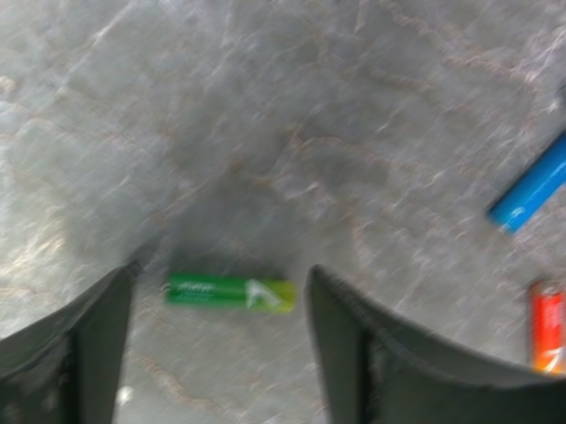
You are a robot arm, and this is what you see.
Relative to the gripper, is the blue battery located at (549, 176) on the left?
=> No
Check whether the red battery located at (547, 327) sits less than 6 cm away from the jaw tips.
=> No
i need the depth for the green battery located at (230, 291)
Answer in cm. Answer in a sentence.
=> The camera sees the green battery located at (230, 291) at a depth of 15.1 cm.
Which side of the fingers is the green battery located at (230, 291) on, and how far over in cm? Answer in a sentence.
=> With respect to the gripper tips, the lateral displacement of the green battery located at (230, 291) is 0.4 cm to the right.
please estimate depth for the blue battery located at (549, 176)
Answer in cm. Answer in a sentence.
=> Along the camera's viewing axis, the blue battery located at (549, 176) is 15.3 cm out.
